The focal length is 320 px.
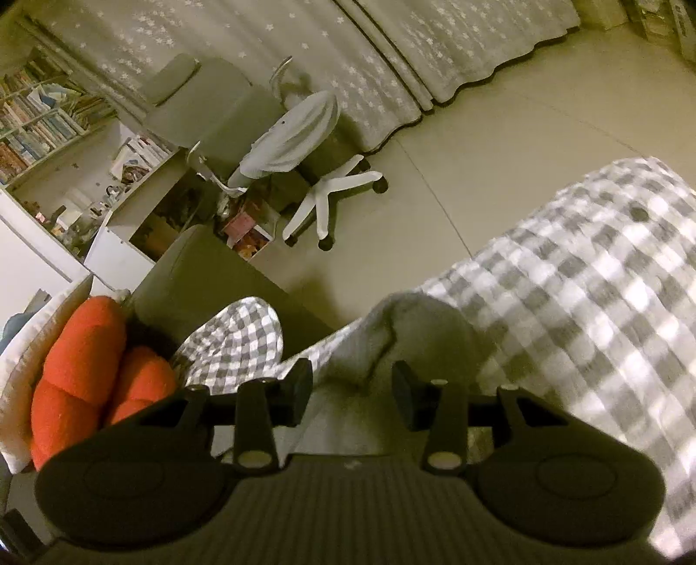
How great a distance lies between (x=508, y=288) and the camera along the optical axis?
0.640 feet

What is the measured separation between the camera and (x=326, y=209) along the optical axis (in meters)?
1.261

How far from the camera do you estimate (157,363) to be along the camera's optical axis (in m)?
0.446

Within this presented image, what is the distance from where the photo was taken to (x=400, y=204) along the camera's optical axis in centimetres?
109.2

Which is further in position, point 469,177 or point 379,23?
point 379,23

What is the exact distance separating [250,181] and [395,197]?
1.745 feet

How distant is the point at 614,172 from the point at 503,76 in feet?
4.802

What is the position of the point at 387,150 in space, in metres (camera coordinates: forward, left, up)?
(1.428, -0.180, 0.658)

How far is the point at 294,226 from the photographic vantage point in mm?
1395

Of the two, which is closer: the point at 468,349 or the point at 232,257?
the point at 468,349

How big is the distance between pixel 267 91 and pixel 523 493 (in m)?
1.536

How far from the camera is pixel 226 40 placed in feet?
3.572

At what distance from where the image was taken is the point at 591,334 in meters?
0.138

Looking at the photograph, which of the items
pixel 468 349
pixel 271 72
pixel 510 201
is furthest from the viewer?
pixel 271 72

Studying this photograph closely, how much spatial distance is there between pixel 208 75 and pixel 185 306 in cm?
125.6

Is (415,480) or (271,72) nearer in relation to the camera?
(415,480)

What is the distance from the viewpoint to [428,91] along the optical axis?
4.313ft

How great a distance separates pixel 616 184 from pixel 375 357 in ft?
0.722

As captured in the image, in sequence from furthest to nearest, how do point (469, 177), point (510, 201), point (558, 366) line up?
point (469, 177), point (510, 201), point (558, 366)

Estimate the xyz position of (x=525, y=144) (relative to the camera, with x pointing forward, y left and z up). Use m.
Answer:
(0.847, -0.560, 0.463)

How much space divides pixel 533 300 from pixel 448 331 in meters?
0.060

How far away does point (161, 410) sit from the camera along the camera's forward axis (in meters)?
0.072

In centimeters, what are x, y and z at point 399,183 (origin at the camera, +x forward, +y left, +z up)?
(118.4, -18.9, 40.3)
